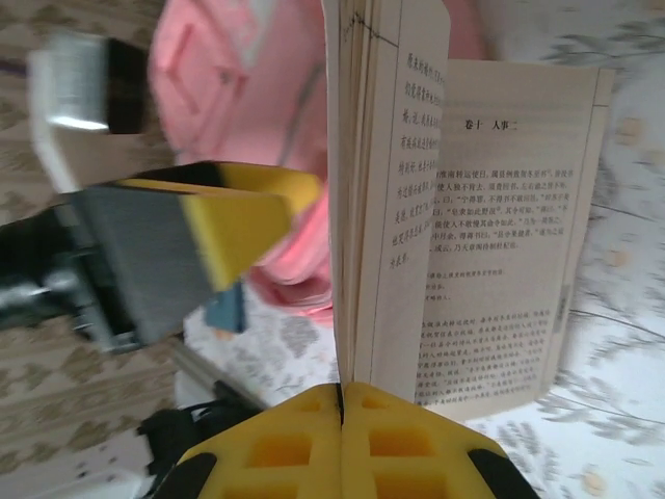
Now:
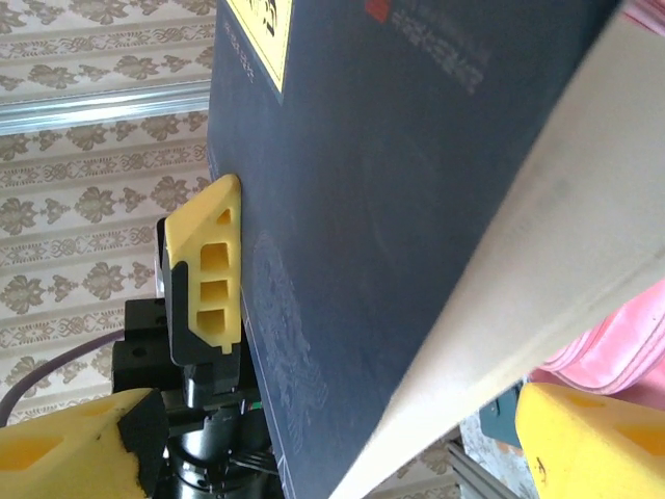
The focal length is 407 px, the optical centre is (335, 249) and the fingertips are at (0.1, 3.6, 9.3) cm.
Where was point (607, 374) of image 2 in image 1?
[296, 270]
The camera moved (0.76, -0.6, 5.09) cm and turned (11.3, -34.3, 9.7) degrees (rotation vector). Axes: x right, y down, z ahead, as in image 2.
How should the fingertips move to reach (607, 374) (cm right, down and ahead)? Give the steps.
In image 1: (296, 270)
Lens distortion: small, but there's too little parallax to triangulate reliably
Estimated depth ≈ 25.3 cm
Right of the camera ≈ 17.1 cm
Down from the camera ≈ 7.9 cm
From the fingertips = (right, down, depth) - fingertips = (17.1, 7.9, 25.3) - (0.1, 3.6, 9.3) = (17.0, 4.3, 16.0) cm
Is that point where the fingertips would close? no
